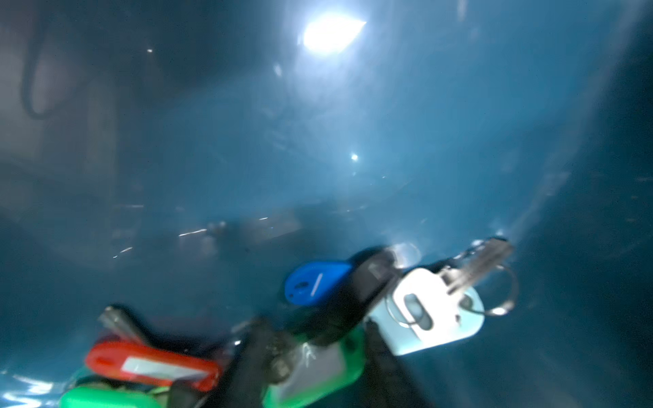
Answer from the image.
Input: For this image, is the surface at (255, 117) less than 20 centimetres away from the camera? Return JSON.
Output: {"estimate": true}
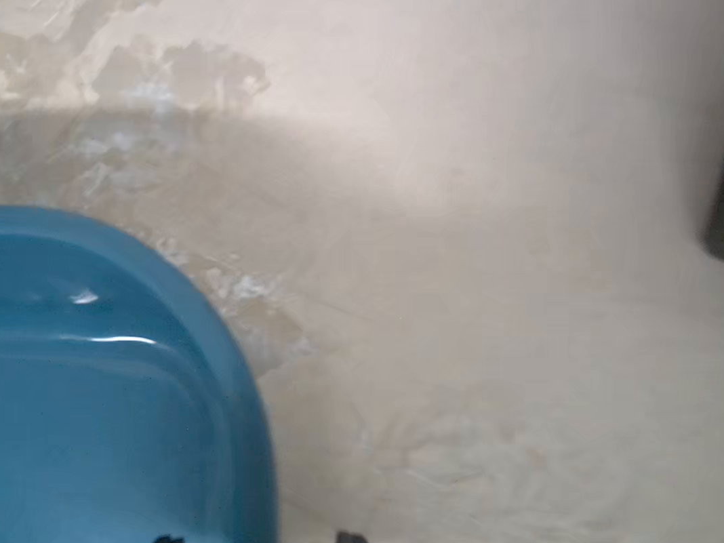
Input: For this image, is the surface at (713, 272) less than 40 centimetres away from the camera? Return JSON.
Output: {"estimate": true}
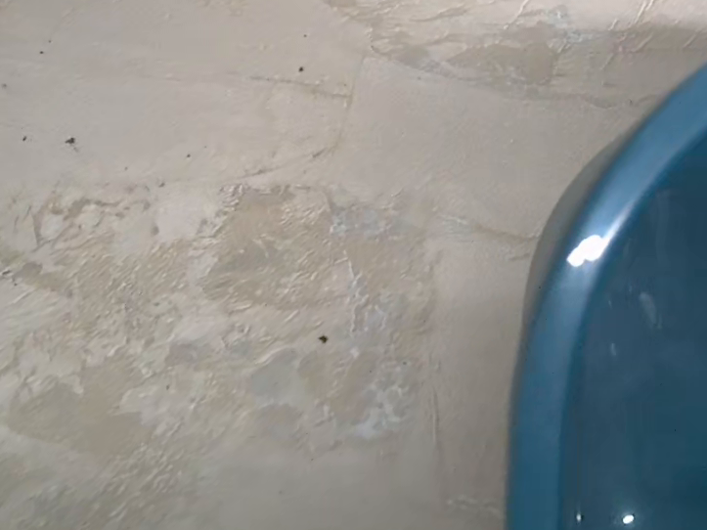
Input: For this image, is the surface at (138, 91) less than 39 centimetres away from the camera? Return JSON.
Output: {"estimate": true}
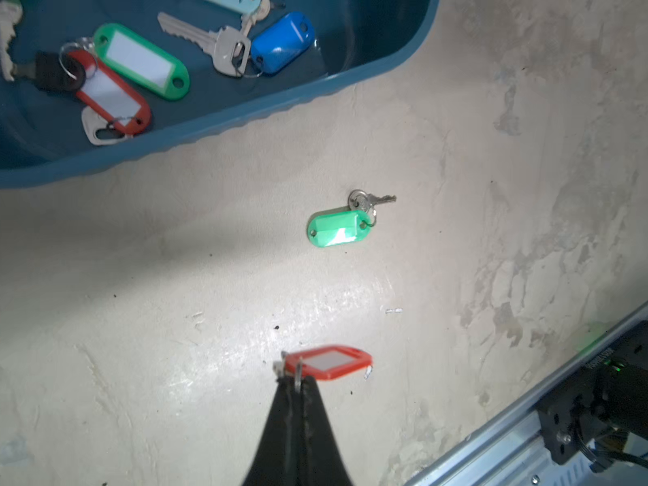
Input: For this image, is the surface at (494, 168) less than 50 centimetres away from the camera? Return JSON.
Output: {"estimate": true}
